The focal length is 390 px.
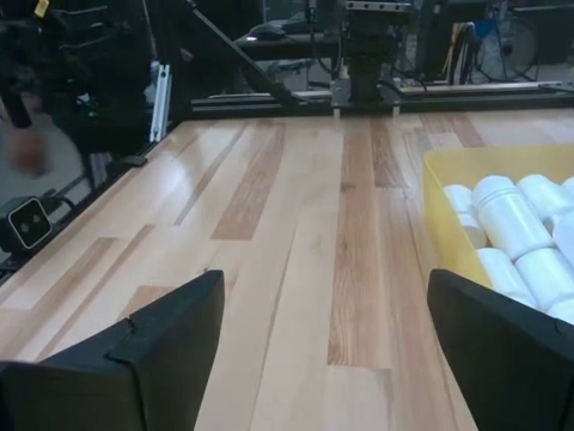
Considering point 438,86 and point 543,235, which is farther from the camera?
point 438,86

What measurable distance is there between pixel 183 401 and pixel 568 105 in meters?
0.81

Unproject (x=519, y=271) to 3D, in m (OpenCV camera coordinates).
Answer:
(0.178, 0.043, 0.293)

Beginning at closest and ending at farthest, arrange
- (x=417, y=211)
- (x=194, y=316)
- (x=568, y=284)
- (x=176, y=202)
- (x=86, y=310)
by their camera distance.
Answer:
(x=194, y=316), (x=568, y=284), (x=86, y=310), (x=417, y=211), (x=176, y=202)

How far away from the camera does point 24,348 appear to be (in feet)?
0.99

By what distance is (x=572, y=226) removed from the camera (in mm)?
279

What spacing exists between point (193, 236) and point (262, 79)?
431 millimetres

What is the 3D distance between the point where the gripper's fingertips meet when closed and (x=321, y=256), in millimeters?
264

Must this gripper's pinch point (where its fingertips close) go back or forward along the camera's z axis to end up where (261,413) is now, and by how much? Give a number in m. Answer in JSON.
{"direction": "forward", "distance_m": 0.134}

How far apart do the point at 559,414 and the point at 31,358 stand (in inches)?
13.42

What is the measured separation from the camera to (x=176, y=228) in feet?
1.43

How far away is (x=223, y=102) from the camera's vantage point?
78.1 centimetres

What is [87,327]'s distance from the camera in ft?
1.04

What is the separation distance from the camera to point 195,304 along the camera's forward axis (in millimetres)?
82

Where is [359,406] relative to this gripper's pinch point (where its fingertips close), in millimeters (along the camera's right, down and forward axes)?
(34, 101, 132)

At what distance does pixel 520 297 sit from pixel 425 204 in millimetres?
164

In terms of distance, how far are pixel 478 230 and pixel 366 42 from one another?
1.450 feet

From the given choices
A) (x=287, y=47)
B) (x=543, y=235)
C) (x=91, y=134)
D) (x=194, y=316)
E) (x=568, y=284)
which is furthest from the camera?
(x=287, y=47)

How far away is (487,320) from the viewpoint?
0.08 meters

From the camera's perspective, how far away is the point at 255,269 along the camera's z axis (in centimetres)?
36.3

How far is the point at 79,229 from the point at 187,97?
15.86 inches

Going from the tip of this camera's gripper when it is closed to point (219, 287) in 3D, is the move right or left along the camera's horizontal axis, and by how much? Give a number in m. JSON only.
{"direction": "left", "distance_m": 0.029}

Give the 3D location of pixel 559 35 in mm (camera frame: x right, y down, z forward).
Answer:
(1787, -1182, 2508)

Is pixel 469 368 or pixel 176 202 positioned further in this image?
pixel 176 202

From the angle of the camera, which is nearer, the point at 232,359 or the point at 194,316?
the point at 194,316

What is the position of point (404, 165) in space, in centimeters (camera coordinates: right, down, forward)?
(16.0, -6.7, 52.5)

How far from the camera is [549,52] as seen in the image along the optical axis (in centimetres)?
253.9
